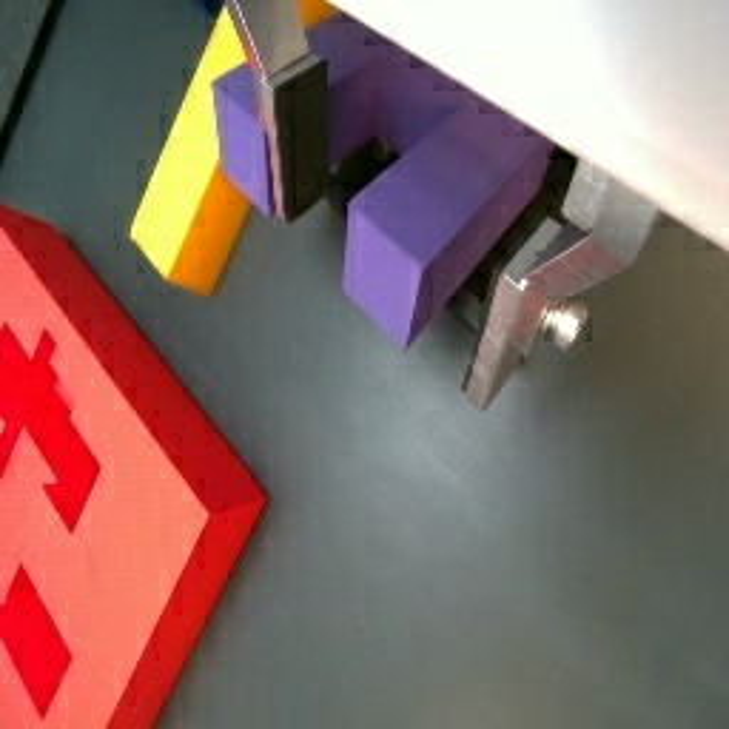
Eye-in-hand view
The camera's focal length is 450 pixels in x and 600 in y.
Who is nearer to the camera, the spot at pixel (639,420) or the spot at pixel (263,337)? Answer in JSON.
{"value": "spot at pixel (639,420)"}

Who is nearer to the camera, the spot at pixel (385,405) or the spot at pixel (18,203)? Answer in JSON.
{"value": "spot at pixel (385,405)"}

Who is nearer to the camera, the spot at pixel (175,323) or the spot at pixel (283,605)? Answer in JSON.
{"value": "spot at pixel (283,605)"}

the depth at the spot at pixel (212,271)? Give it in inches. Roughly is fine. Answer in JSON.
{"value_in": 10}

